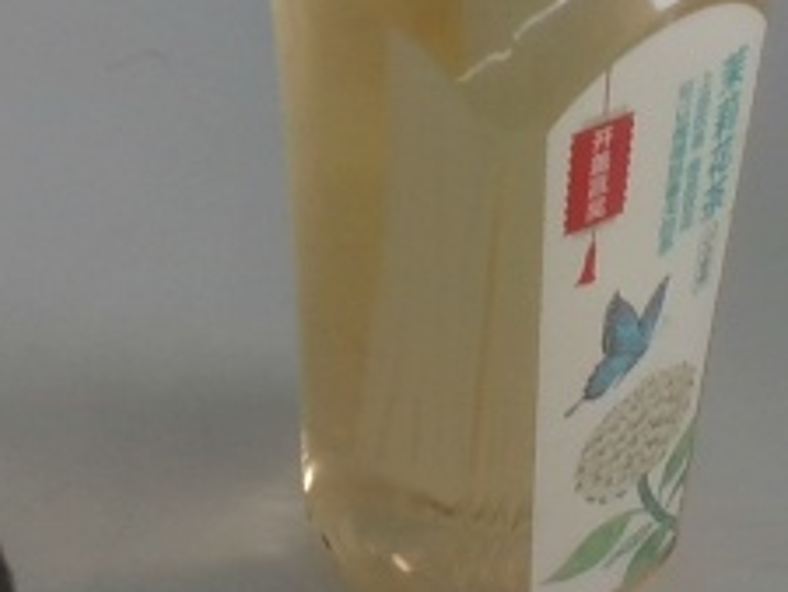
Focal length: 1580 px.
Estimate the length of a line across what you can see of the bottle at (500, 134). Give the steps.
Actual span ≈ 6.6 cm
Edge pixels: (288, 134), (744, 134)
Apparent span = 744 - 288 = 456 px
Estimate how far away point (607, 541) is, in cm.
27.2
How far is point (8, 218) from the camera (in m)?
0.388
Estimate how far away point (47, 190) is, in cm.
39.7
